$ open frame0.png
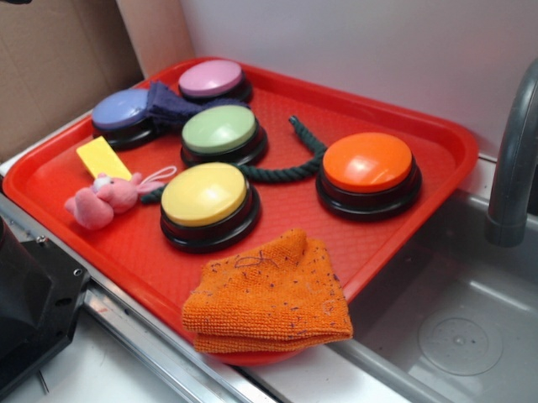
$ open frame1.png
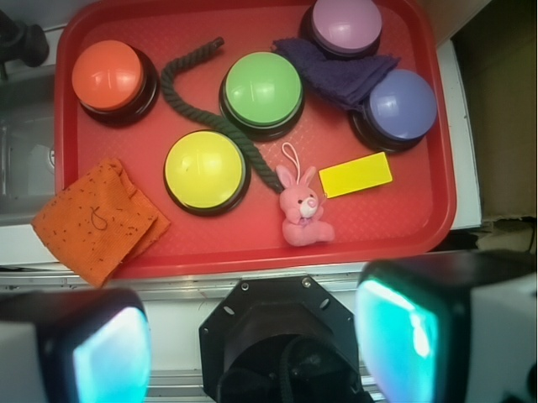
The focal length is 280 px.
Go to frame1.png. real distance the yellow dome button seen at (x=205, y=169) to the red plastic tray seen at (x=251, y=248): 9.6 centimeters
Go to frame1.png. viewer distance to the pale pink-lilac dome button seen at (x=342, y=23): 26.9 centimeters
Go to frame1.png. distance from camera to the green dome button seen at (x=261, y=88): 26.5 centimeters
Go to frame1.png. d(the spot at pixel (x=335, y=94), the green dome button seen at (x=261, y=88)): 7.0 centimeters
